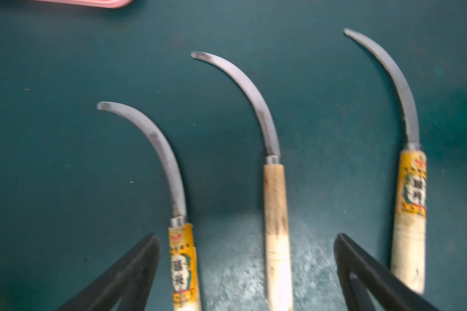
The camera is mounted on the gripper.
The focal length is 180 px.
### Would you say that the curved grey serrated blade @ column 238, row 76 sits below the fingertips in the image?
no

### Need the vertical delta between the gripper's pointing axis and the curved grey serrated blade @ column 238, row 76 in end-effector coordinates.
2.4 inches up

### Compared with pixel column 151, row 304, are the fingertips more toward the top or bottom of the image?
top

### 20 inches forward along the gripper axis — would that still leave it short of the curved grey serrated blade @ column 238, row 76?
no

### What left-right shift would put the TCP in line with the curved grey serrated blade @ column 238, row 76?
0.4 inches to the left

